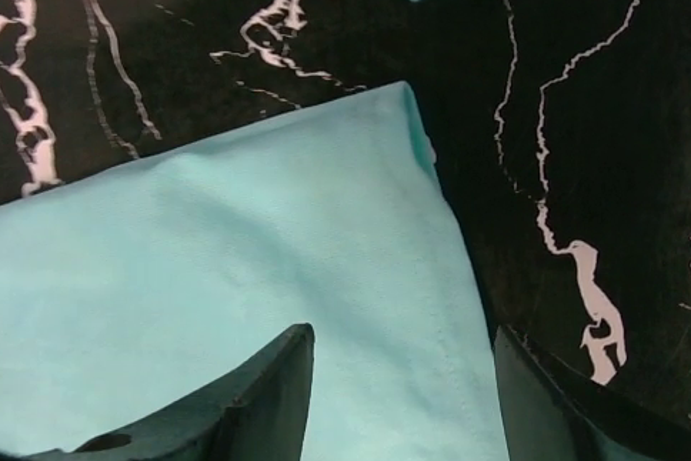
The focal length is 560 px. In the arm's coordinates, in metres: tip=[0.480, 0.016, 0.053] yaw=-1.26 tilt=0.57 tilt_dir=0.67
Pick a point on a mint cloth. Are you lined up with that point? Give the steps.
Mint cloth: at (114, 290)
Spot straight below the gripper: (431, 282)
Offset right in the image ≈ -0.127 m
Offset up in the image ≈ -0.013 m
Image right, in the arm's axes = (cos(yaw), sin(yaw)) = (cos(-1.26), sin(-1.26)) = (0.306, -0.952)
Image up, in the arm's axes = (-sin(yaw), cos(yaw)) = (0.952, 0.306)
Move = offset right × image right + offset up × image up = -0.127 × (0.306, -0.952) + (-0.013) × (0.952, 0.306) = (-0.051, 0.117) m
Target = tip + move = (0.480, 0.016) + (-0.051, 0.117) = (0.429, 0.133) m
Length of the move = √((-0.051)² + 0.117²) = 0.128 m
Lined up (within 0.02 m)? 0.128 ≥ 0.02, so no
